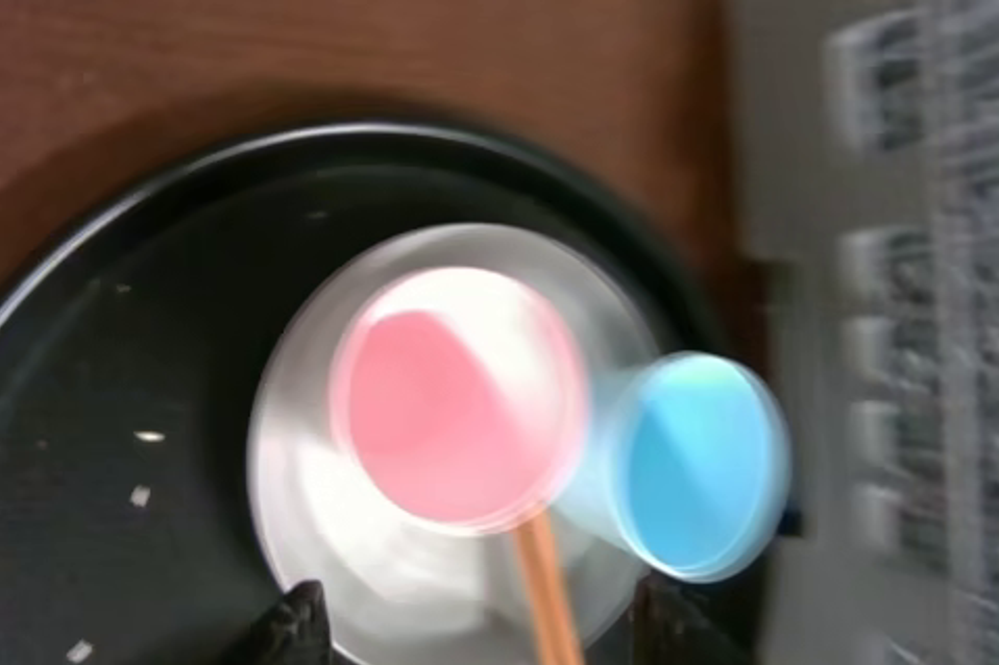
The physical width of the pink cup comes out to 8.1 cm.
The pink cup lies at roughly 20.4 cm from the camera.
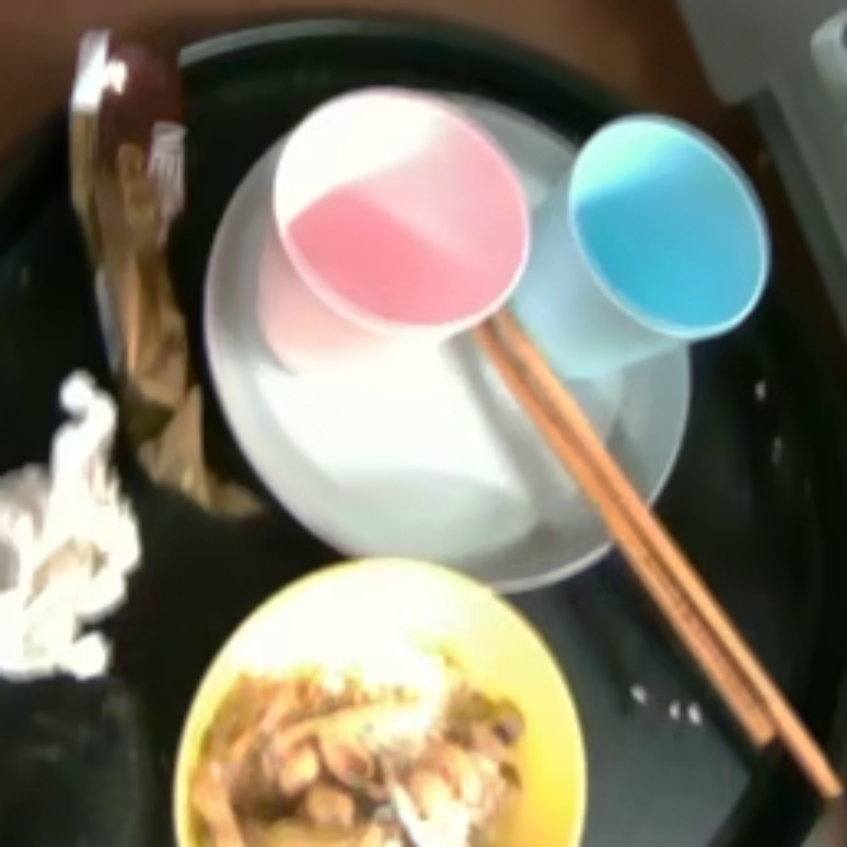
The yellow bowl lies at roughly 33.4 cm from the camera.
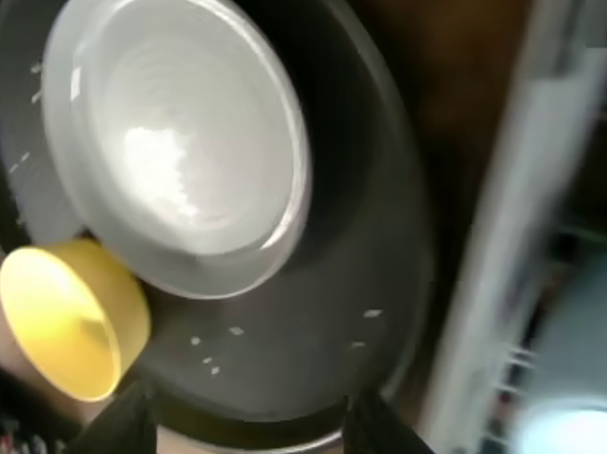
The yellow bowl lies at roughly 44.4 cm from the camera.
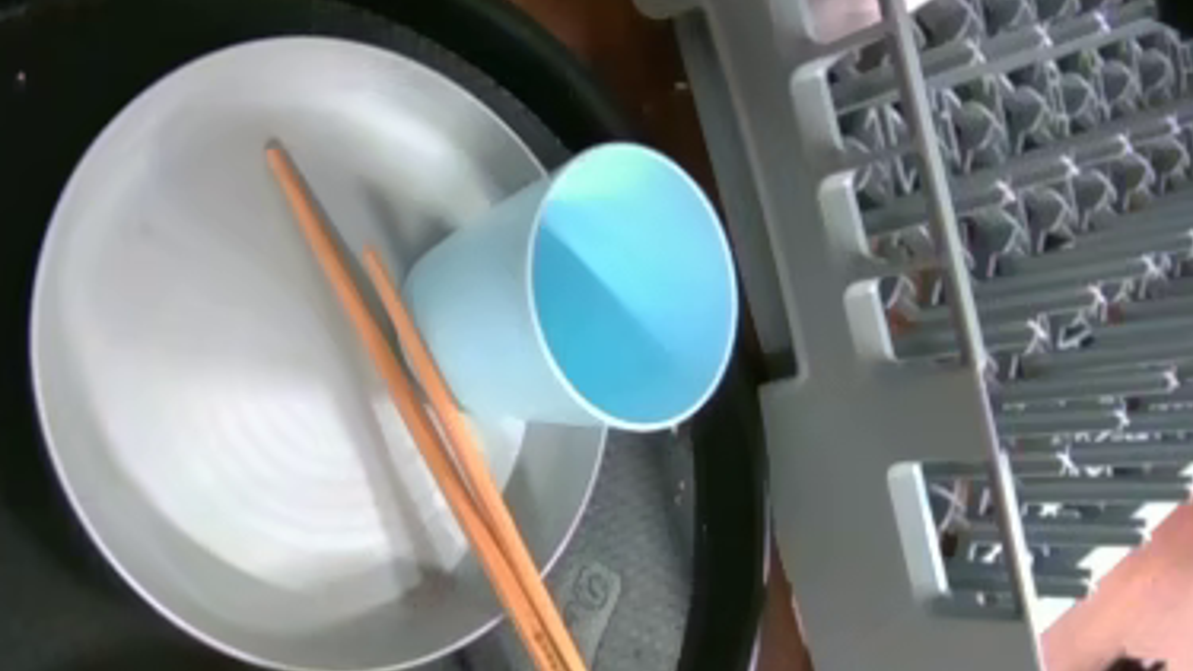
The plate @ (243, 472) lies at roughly 30.2 cm from the camera.
